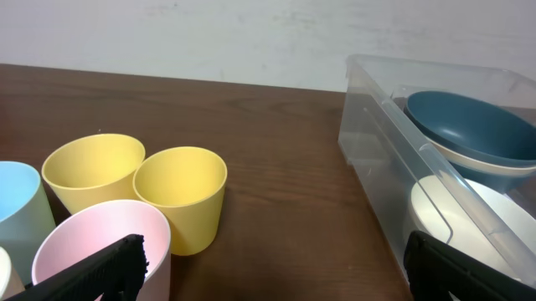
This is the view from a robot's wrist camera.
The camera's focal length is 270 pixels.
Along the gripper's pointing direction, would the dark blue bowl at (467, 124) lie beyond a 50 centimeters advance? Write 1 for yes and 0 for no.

0

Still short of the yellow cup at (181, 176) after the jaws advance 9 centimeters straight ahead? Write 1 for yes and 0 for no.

1

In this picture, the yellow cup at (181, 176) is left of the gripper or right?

left

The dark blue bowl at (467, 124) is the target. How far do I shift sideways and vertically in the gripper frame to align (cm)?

29.7 centimeters right; 7.1 centimeters down

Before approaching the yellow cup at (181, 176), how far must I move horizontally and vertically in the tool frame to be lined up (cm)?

8.9 centimeters left; 7.1 centimeters down

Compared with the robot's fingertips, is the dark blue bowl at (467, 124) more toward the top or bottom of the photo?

top

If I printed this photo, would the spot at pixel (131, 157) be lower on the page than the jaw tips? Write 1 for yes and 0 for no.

0

